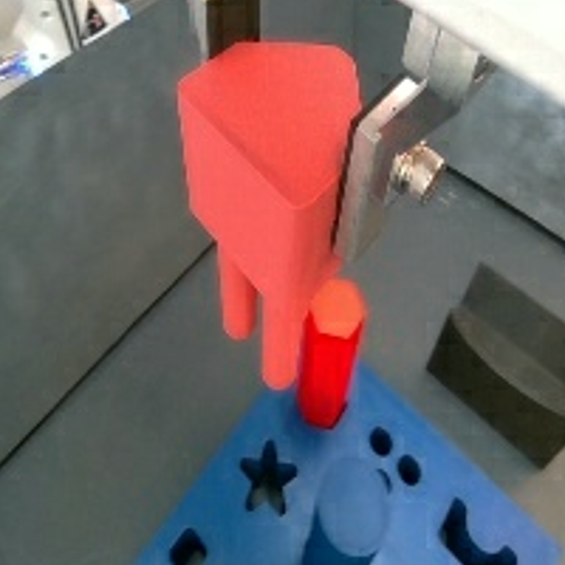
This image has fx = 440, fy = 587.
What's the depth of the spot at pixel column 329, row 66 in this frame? 0.145 m.
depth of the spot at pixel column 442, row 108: 0.102 m.
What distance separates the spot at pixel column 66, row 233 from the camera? 0.419 m.
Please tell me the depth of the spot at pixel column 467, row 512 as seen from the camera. 0.348 m.
